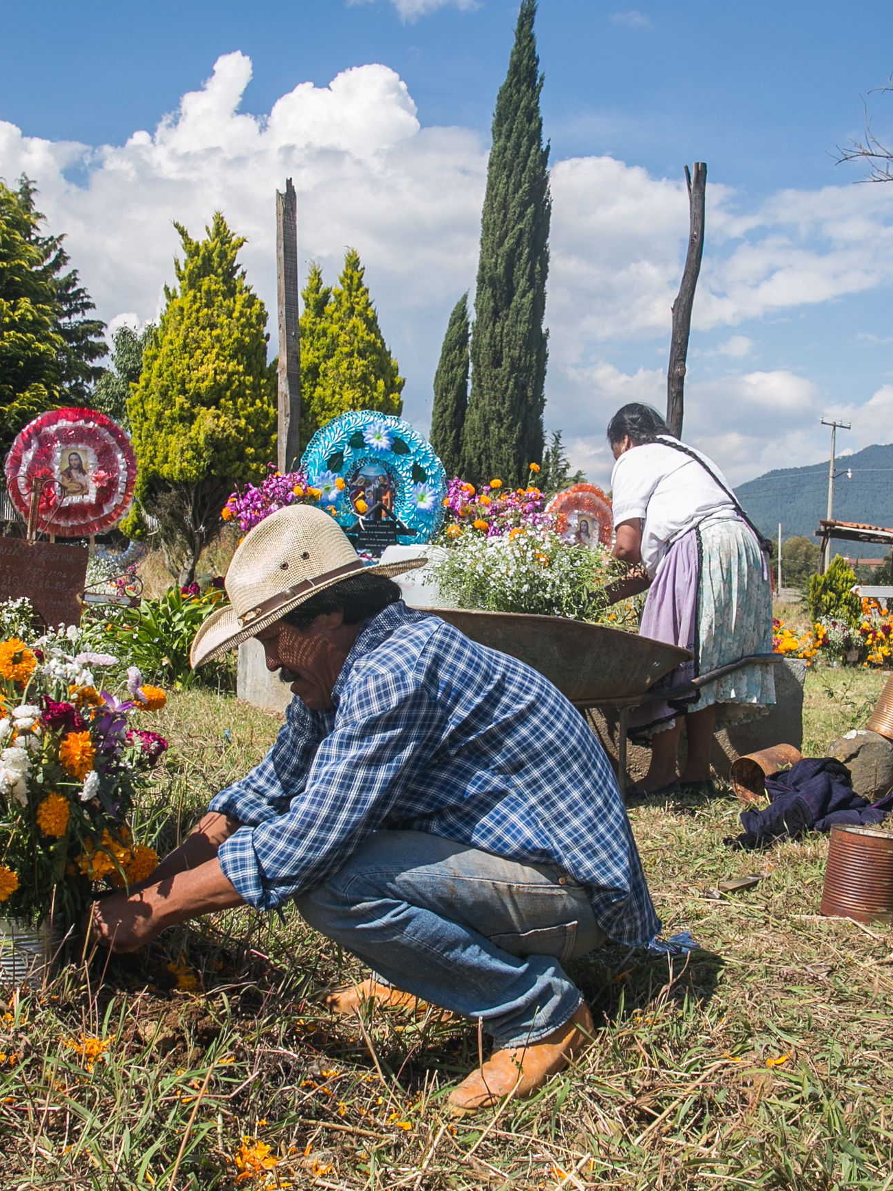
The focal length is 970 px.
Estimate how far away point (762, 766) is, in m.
4.16
